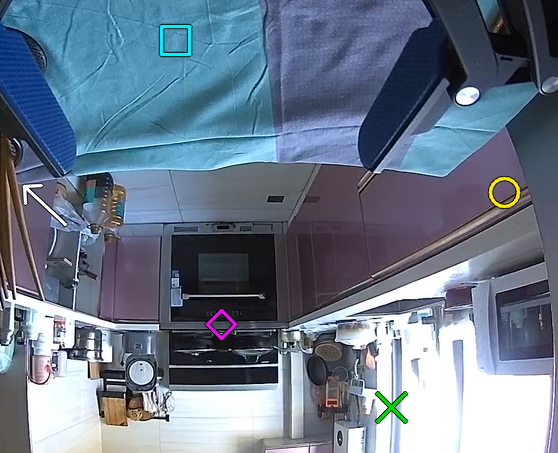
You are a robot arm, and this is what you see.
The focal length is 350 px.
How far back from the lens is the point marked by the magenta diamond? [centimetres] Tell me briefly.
I'd say 235.4 centimeters.
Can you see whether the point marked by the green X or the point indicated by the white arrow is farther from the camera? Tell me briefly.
The point marked by the green X, by depth.
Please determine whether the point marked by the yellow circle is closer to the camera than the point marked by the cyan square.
no
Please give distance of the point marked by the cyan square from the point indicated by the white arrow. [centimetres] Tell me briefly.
Approximately 124.9 centimeters.
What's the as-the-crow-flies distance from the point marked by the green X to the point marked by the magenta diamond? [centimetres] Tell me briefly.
Straight line: 134.7 centimeters.
